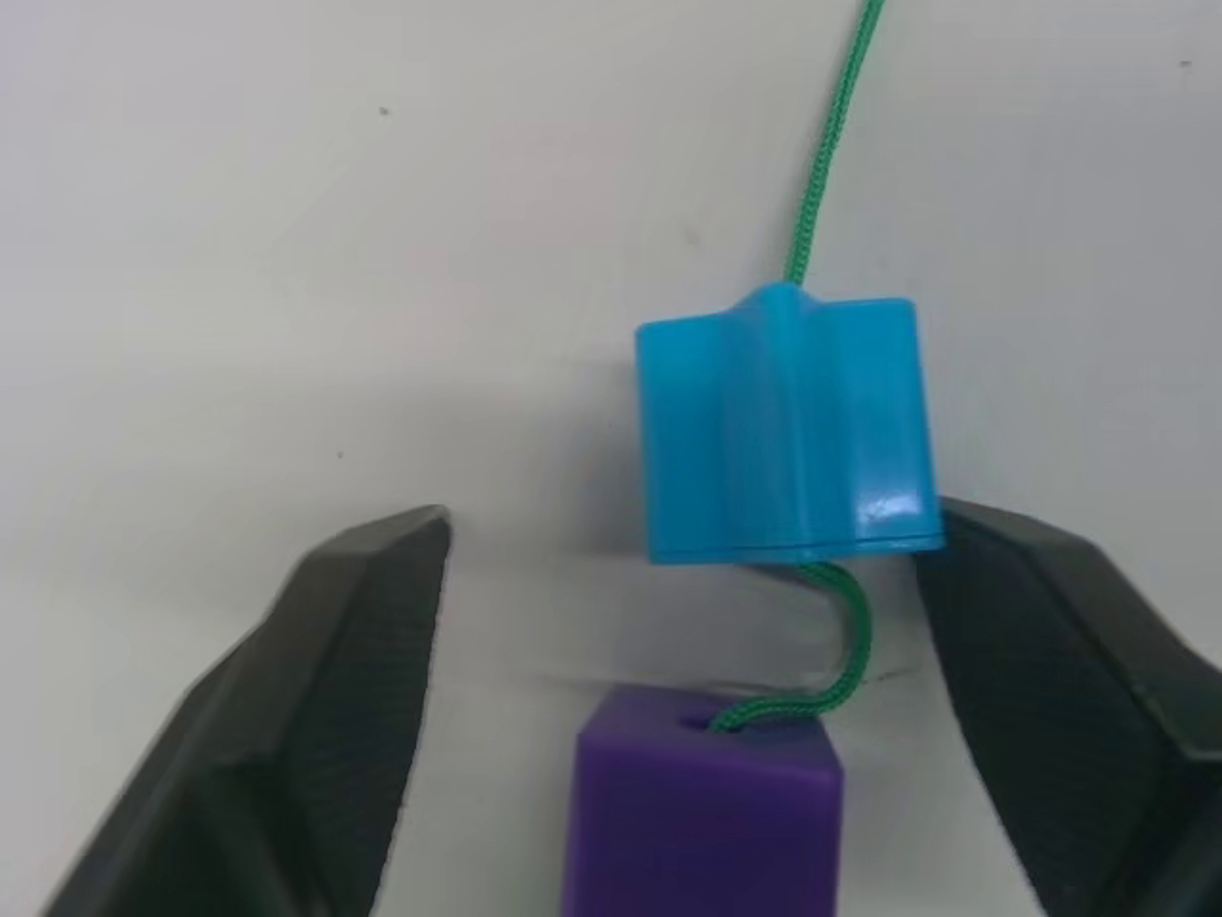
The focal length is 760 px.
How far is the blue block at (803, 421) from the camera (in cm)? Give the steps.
Actual size: about 2.9 cm
Opposite edges: (642, 438), (925, 409)
Apparent size = sqrt((925 - 642)^2 + (438 - 409)^2) = 284 px
Depth = focal length * actual size / apparent size = 760 * 2.9 / 284 = 7.8 cm
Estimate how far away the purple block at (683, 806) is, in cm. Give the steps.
Actual size: about 2.8 cm
Opposite edges: (574, 800), (841, 816)
Apparent size = sqrt((841 - 574)^2 + (816 - 800)^2) = 267 px
Depth = focal length * actual size / apparent size = 760 * 2.8 / 267 = 8.0 cm
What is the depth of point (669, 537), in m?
0.081
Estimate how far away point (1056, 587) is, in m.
0.070
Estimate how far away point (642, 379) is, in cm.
8.4
